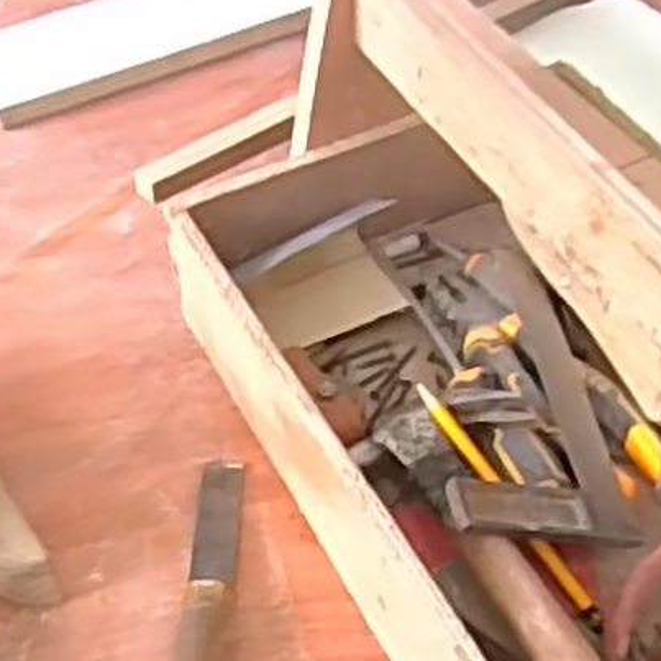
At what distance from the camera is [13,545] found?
0.556 m

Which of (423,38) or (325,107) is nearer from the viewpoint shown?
(423,38)

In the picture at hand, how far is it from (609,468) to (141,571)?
247 mm

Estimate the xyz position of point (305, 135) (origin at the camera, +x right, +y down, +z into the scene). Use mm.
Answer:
(-15, -112, 679)

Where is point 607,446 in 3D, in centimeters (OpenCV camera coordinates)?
(14.2, 6.1, 59.6)

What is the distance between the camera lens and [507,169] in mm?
540

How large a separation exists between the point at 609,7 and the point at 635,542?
50.5 centimetres

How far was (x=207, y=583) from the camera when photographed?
1.864 ft

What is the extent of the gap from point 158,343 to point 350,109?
0.592ft

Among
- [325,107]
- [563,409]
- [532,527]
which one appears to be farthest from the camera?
[325,107]

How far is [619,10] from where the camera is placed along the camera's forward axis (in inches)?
35.70

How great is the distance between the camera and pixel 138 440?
0.657 metres

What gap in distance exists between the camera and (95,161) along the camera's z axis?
0.822 m

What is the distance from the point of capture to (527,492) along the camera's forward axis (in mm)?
545

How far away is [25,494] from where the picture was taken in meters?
0.626

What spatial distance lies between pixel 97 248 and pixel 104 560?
9.58 inches

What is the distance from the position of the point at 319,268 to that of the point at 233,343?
0.394 feet

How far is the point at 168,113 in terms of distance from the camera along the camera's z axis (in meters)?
0.848

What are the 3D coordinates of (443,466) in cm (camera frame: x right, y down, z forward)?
(5.6, 6.9, 57.3)

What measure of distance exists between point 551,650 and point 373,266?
12.07 inches

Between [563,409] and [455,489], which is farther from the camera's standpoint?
[563,409]

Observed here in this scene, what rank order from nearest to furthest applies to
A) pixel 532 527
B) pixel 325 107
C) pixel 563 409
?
pixel 532 527
pixel 563 409
pixel 325 107
